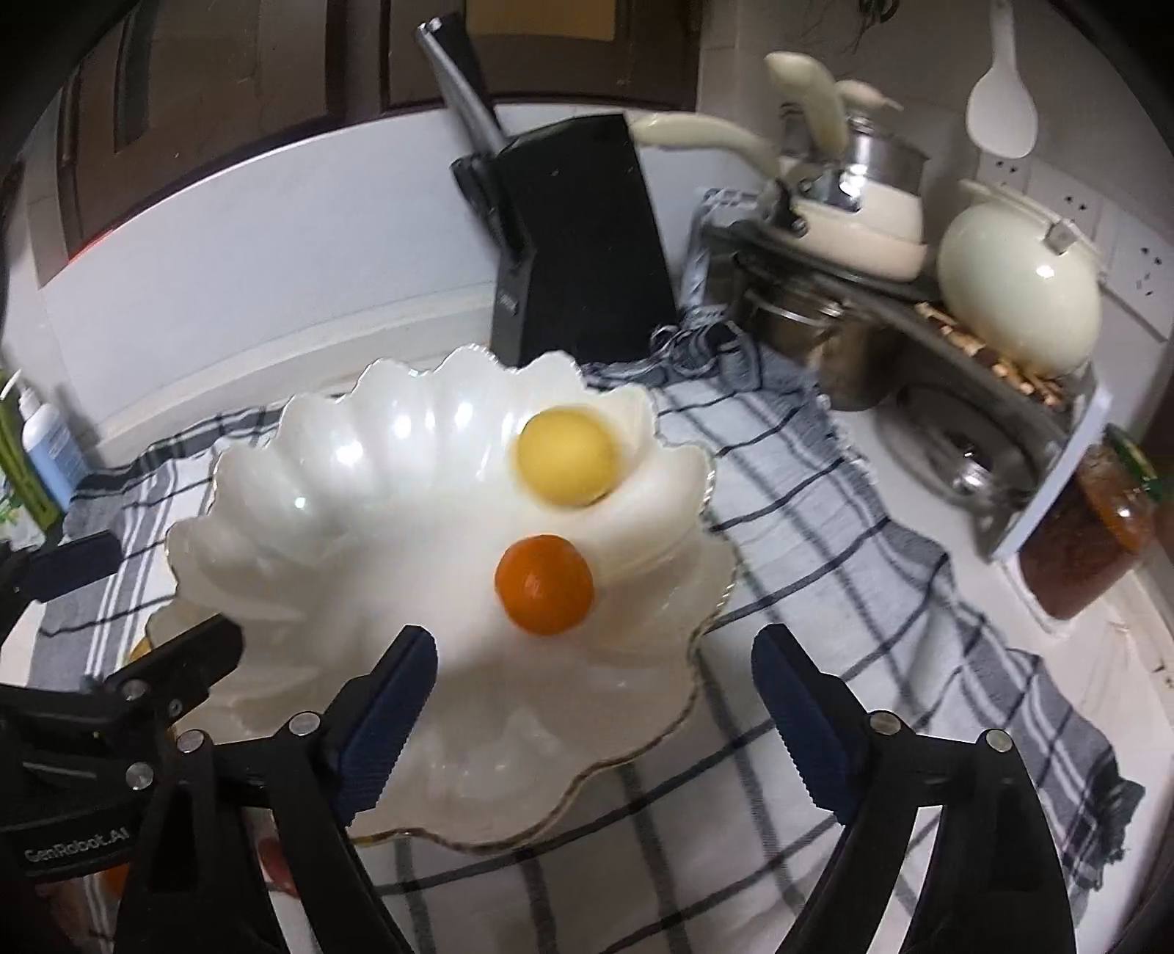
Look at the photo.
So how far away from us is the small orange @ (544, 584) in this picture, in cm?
19.5 cm
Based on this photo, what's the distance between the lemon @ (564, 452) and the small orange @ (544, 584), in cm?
7.4 cm
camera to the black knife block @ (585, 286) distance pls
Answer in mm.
330 mm
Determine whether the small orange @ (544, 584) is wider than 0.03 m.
yes
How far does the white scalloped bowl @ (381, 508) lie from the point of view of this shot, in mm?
269 mm
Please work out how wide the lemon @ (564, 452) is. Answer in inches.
2.3 in
